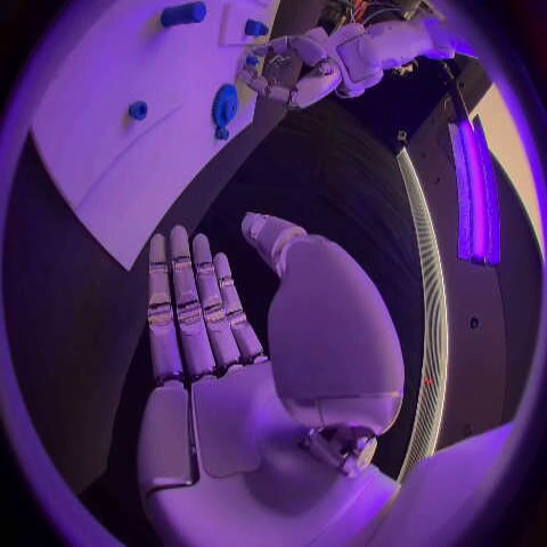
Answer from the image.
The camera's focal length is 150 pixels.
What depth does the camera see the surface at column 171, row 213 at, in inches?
8.5 inches.
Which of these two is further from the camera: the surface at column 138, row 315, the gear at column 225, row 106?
The surface at column 138, row 315.
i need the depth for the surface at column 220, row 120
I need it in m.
0.195 metres.
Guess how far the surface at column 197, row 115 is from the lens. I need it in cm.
15.5 centimetres.
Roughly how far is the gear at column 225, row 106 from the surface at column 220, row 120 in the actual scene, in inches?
0.8 inches.
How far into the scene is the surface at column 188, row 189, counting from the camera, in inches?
9.4 inches.
